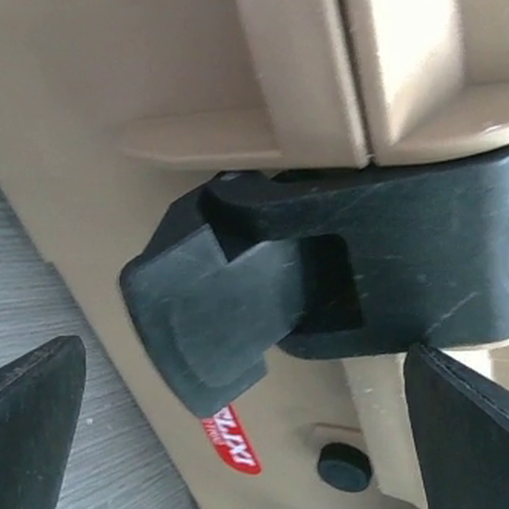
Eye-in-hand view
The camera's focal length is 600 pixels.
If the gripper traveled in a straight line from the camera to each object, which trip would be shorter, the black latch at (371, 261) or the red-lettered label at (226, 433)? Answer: The black latch
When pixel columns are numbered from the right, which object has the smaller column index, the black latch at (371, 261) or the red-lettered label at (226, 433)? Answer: The black latch
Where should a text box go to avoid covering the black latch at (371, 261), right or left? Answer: Left
